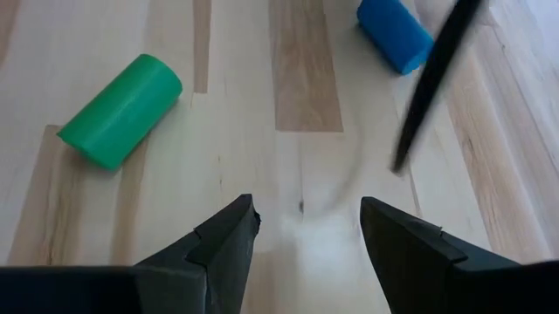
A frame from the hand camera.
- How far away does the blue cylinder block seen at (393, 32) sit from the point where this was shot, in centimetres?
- 20.4 centimetres
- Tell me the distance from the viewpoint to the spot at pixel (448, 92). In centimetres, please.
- 22.1 centimetres
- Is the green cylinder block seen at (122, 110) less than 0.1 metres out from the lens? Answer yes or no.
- no
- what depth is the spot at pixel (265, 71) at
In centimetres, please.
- 19.8 centimetres
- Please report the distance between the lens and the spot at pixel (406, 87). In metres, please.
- 0.215 metres
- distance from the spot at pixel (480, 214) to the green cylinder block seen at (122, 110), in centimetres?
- 22.3 centimetres
